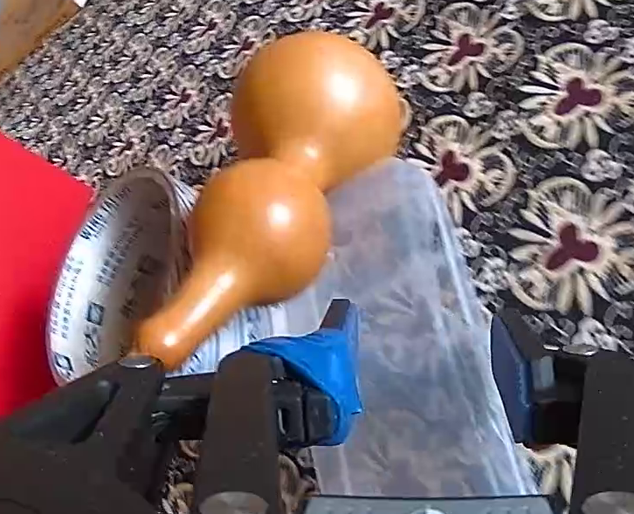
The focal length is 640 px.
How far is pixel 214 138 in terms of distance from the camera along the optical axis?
30.9 centimetres

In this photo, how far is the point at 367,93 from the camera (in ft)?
0.616

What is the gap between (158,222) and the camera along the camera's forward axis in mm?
245

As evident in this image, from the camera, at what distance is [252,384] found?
0.286 ft

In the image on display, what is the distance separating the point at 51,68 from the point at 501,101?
1.536 feet

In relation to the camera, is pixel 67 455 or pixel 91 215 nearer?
pixel 67 455

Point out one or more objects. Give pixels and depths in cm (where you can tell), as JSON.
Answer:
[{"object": "brown gourd", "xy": [291, 192], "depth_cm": 16.9}, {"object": "clear plastic box", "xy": [421, 340]}]

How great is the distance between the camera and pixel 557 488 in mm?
136

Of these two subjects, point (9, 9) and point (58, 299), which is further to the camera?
point (9, 9)

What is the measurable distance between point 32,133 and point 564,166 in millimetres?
451

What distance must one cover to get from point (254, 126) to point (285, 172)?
29 millimetres

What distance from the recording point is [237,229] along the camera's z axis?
0.538ft

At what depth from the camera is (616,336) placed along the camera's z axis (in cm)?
15.3

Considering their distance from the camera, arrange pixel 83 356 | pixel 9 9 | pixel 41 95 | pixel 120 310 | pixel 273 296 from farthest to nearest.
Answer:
pixel 9 9
pixel 41 95
pixel 120 310
pixel 83 356
pixel 273 296

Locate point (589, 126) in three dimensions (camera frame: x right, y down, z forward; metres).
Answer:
(0.080, -0.038, 0.179)

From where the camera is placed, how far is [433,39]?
0.236 meters

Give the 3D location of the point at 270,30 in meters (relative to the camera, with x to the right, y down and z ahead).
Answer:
(-0.025, -0.112, 0.312)

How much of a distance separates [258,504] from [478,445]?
102 mm
